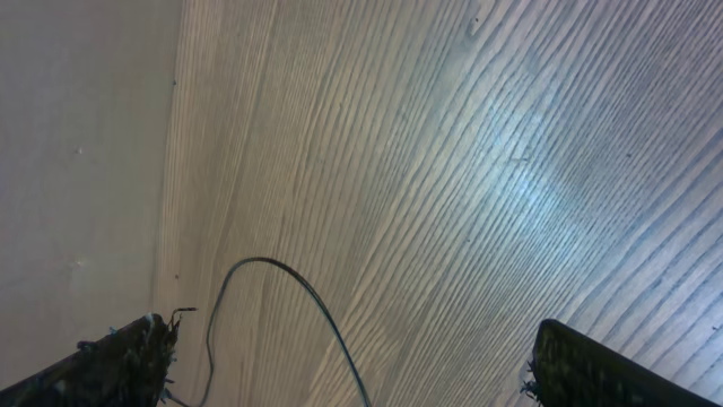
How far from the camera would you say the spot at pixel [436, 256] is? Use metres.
0.33 m
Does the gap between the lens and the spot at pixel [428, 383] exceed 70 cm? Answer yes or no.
no
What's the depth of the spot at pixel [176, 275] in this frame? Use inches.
25 in
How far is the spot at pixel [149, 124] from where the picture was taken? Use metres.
0.52 m
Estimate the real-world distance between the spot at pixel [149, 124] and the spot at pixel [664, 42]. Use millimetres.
573 mm
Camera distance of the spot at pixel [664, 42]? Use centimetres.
22 cm
